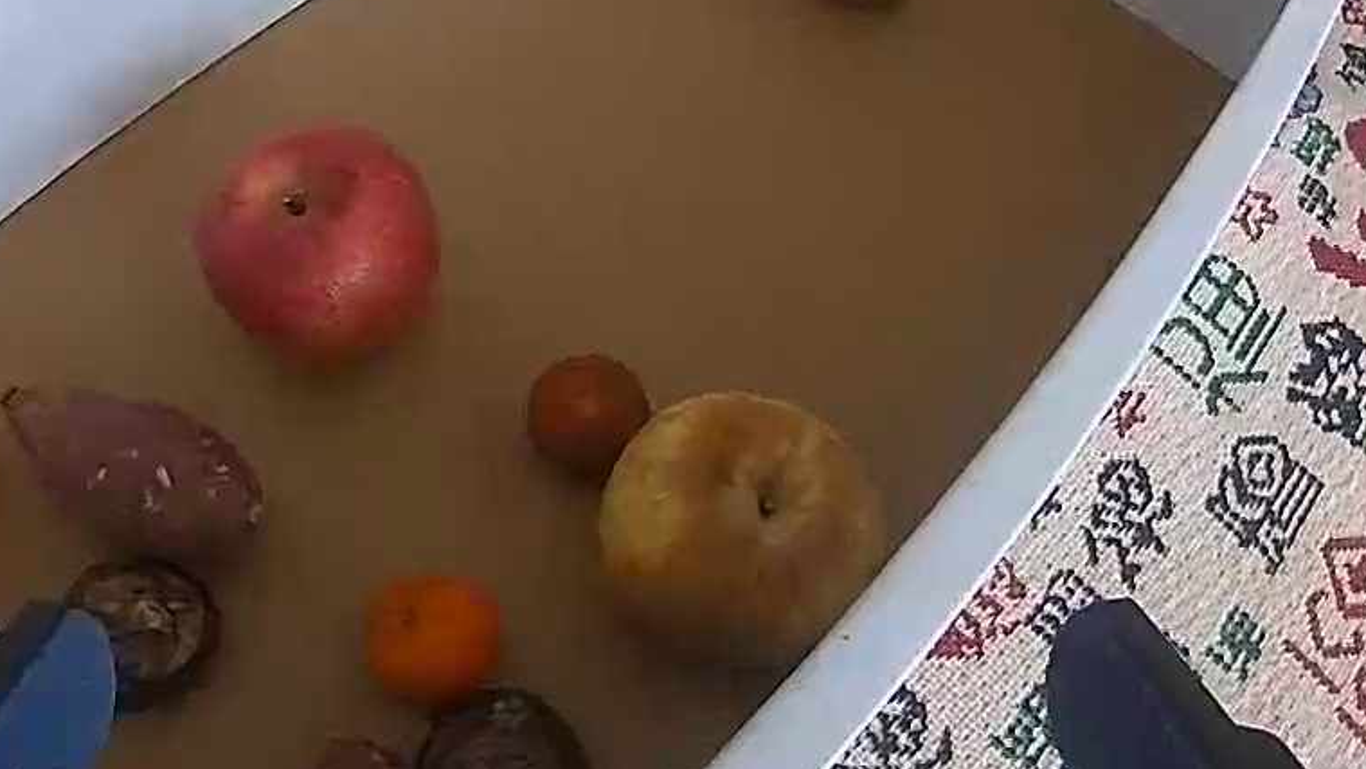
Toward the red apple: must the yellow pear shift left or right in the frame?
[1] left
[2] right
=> [1] left
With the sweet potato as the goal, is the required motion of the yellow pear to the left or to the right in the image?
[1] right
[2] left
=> [2] left
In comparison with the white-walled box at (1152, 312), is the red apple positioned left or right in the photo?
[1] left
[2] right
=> [1] left
